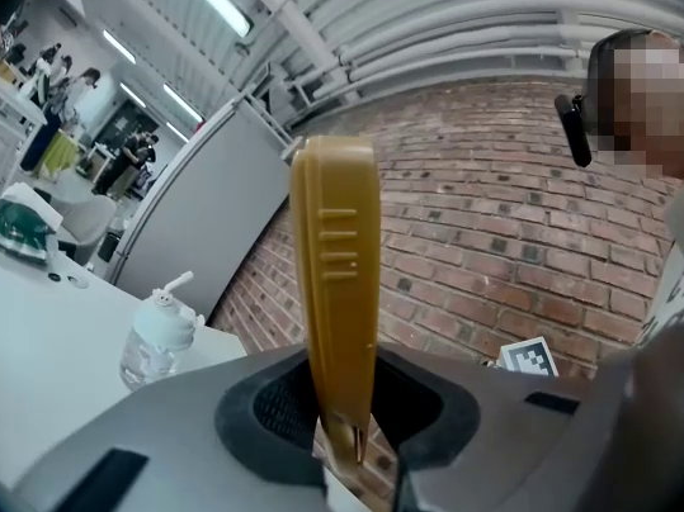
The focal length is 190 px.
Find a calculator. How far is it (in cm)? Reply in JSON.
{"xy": [335, 268], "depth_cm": 6.5}
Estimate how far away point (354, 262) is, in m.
0.066
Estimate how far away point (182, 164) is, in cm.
63.5
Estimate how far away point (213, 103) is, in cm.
277.1
